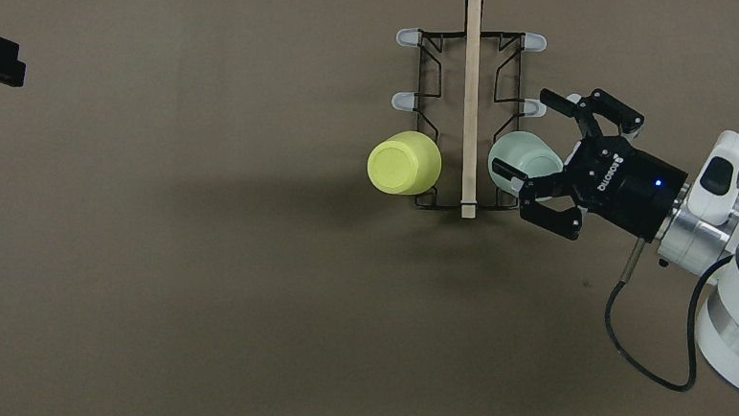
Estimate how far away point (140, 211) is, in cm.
83.9
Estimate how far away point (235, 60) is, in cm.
87.2
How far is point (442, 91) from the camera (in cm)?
85.4
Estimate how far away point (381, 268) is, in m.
0.839
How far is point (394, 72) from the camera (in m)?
0.869
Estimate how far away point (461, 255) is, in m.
0.839
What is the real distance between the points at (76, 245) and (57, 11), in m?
0.310
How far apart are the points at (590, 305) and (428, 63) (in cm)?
37.4
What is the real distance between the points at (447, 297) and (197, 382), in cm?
32.7
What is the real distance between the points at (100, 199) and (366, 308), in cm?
37.0
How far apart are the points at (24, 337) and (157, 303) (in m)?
0.171
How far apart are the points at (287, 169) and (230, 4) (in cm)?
23.6
